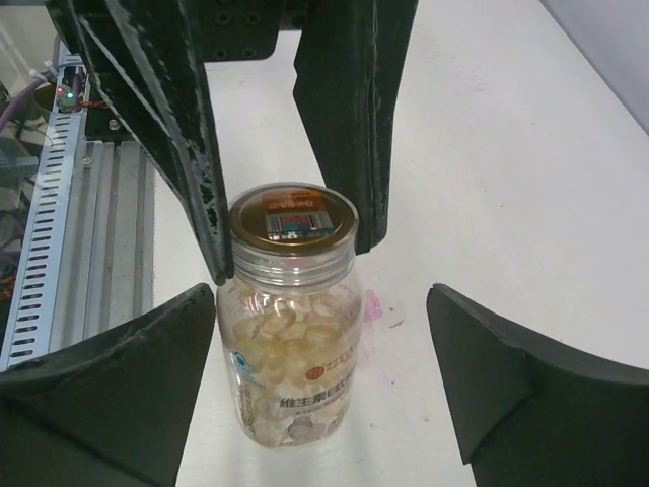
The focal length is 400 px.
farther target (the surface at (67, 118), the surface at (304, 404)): The surface at (67, 118).
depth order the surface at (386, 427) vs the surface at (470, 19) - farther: The surface at (470, 19).
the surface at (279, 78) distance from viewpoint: 22 in.
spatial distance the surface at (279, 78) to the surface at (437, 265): 14 in.
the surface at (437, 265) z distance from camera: 17 in.
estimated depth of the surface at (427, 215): 18 in.
